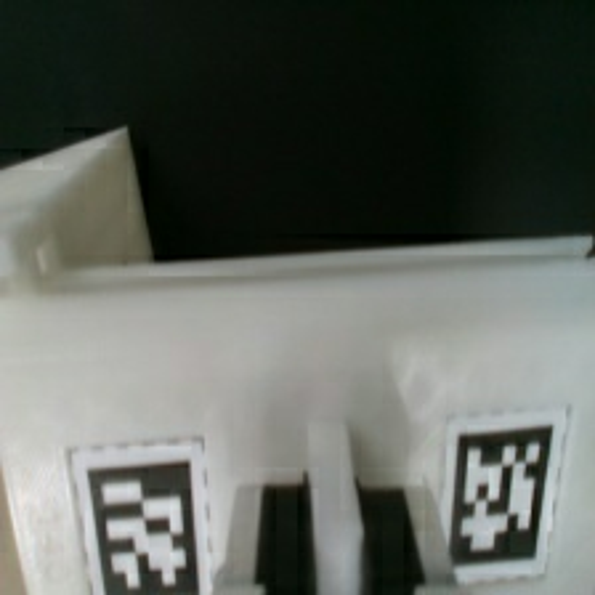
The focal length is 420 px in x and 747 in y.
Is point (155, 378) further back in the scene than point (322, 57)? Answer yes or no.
No

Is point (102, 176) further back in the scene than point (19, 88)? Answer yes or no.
No

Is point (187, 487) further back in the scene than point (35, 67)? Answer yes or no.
No

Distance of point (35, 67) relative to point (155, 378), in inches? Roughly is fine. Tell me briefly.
Straight-line distance, point (155, 378) to point (35, 67): 3 in.

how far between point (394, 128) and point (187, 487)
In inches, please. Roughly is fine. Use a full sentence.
Between point (394, 128) and point (187, 487), the distance is 3 in.

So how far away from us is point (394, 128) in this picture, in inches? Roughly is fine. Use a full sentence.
From the viewpoint of this photo, point (394, 128) is 5 in away.

